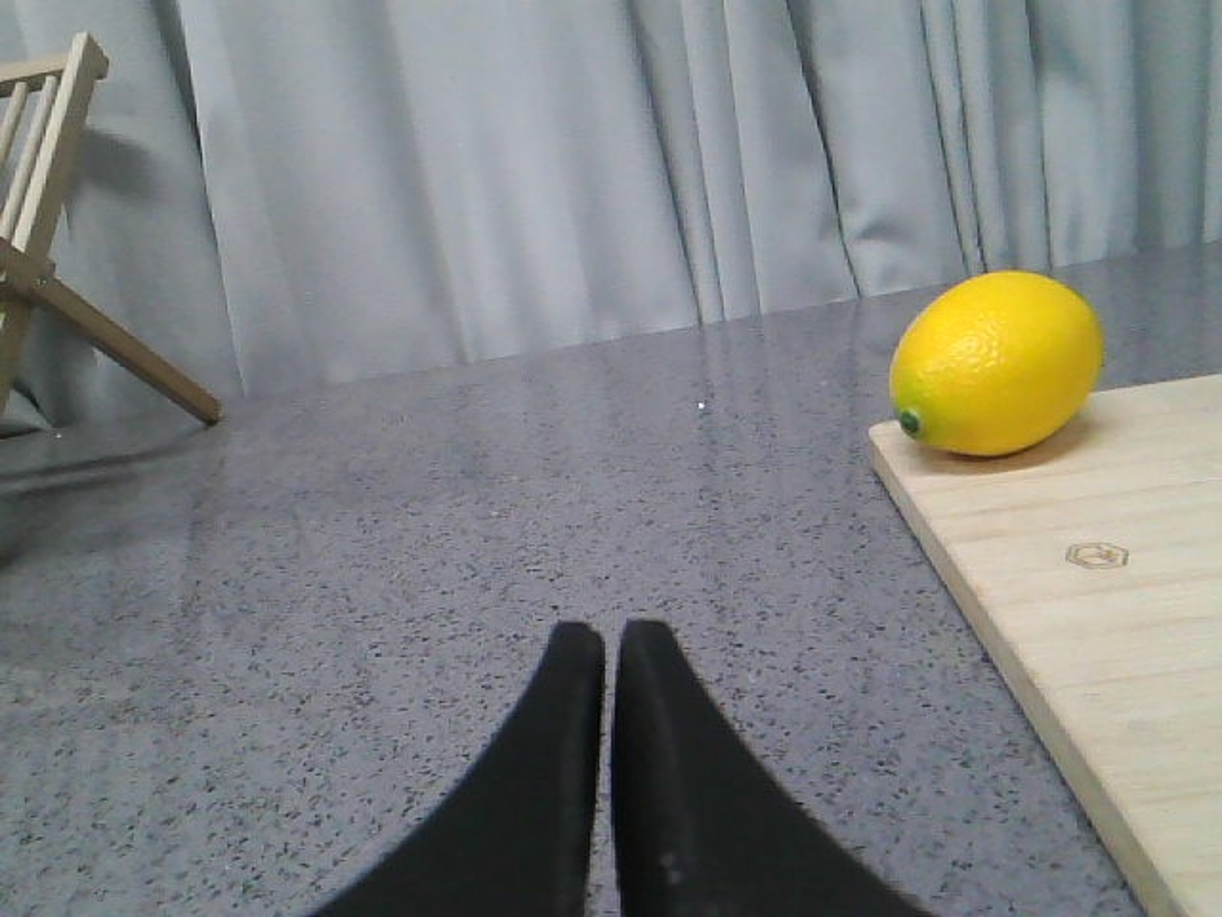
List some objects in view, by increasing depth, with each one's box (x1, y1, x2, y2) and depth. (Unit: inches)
1. wooden cutting board: [869, 374, 1222, 917]; 11.2 in
2. yellow lemon: [890, 271, 1104, 457]; 13.1 in
3. white curtain: [0, 0, 1222, 428]; 27.4 in

